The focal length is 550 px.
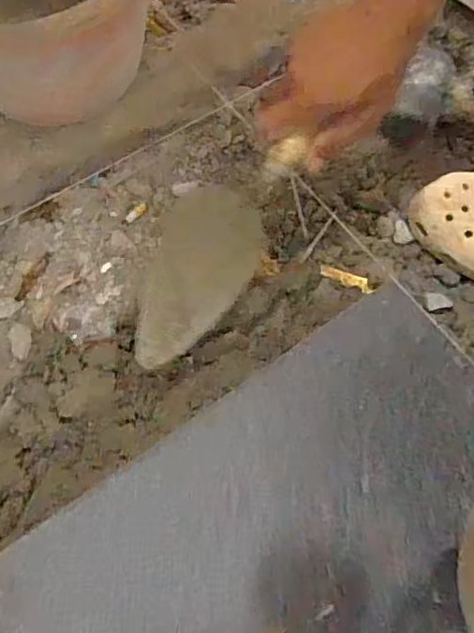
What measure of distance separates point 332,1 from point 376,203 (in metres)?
0.268

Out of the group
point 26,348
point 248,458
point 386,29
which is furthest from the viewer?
point 26,348

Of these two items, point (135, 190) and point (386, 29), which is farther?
point (135, 190)

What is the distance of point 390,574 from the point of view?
427 mm

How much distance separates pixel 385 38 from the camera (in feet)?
1.242

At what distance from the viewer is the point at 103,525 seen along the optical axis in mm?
407

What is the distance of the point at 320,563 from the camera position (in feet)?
1.389

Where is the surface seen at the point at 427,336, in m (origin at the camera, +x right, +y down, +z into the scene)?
(0.157, 0.010, 0.498)

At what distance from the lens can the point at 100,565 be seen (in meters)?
0.398

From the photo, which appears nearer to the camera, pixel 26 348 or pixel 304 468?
pixel 304 468

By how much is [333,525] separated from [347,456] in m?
0.050

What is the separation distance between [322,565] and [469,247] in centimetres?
32.1

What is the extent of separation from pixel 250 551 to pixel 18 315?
0.291 metres

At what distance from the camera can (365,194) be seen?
61.4 cm

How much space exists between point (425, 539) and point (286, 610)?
0.112 m

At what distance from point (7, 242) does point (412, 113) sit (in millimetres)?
456

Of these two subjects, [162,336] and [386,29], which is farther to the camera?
[162,336]

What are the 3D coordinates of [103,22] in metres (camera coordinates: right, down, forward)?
(-0.101, -0.222, 0.374)

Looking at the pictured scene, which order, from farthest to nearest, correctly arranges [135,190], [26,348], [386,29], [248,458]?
[135,190] → [26,348] → [248,458] → [386,29]

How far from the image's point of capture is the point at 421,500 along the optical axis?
44.6 centimetres

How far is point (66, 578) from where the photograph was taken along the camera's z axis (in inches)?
15.37

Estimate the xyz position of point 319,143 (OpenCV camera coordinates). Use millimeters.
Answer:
(63, -140, 427)

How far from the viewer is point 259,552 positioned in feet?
1.375
